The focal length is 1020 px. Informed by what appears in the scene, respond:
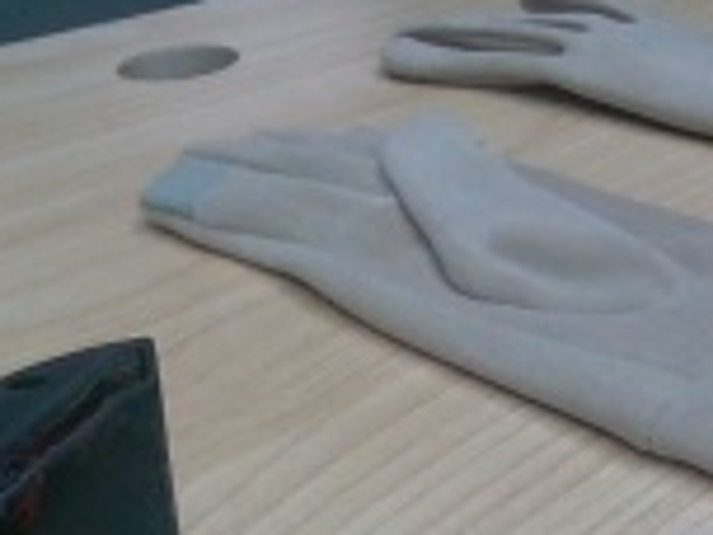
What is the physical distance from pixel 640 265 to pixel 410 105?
0.152 meters

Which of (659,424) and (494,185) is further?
(494,185)

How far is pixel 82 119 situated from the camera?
0.414m

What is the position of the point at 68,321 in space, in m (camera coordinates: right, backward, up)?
(-0.070, -0.277, -0.014)

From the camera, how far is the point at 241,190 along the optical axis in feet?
1.087

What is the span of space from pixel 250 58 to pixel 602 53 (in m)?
0.162

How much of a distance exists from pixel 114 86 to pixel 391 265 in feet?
0.667

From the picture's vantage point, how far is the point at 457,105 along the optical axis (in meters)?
0.389

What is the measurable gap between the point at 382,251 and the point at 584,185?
0.226 feet

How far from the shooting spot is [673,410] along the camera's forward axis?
8.22 inches

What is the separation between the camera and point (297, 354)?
25.0cm

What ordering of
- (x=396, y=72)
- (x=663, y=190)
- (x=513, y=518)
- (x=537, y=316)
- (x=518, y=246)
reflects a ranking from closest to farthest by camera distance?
(x=513, y=518) < (x=537, y=316) < (x=518, y=246) < (x=663, y=190) < (x=396, y=72)

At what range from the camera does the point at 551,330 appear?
243mm

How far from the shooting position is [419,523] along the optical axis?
0.192 metres

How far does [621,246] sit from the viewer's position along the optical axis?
0.896ft

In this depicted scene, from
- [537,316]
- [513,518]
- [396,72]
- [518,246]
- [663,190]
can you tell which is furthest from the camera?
[396,72]

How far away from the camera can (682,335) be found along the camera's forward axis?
0.767ft

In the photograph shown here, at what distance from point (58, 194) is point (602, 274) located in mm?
181

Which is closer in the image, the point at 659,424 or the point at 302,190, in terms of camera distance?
the point at 659,424

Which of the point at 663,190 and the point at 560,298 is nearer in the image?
the point at 560,298

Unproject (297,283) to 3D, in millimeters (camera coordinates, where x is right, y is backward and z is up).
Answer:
(-14, -283, -5)

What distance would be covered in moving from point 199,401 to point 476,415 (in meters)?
0.063

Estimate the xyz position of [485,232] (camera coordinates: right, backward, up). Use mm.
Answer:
(37, -291, 10)
